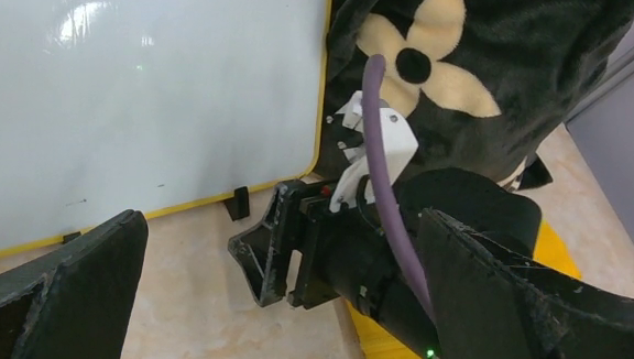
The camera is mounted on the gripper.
**How much distance lies between the surface at (x=239, y=74) and the surface at (x=560, y=340), point to point?**
About 36.4 cm.

**Range to the surface at (x=239, y=74)?**
About 40.6 cm.

**Is it the surface at (x=560, y=340) or the surface at (x=208, y=191) that's closer to the camera?**
The surface at (x=560, y=340).

